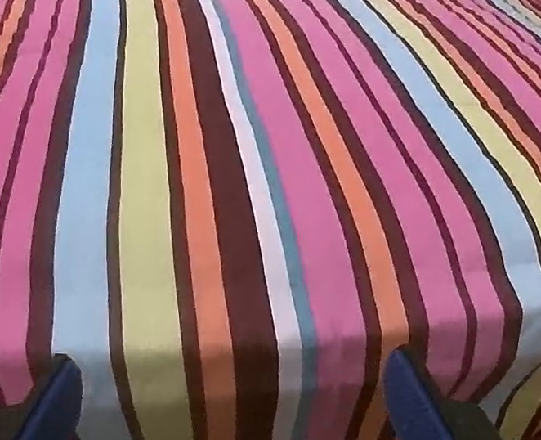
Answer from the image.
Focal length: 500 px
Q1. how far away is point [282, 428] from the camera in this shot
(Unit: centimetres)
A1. 28 centimetres

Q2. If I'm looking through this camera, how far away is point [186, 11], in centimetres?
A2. 48 centimetres

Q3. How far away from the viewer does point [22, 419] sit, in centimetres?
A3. 8 centimetres

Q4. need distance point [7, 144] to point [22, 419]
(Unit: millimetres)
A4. 292 millimetres

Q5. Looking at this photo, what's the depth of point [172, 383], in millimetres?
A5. 248 millimetres

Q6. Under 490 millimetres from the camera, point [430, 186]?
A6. yes

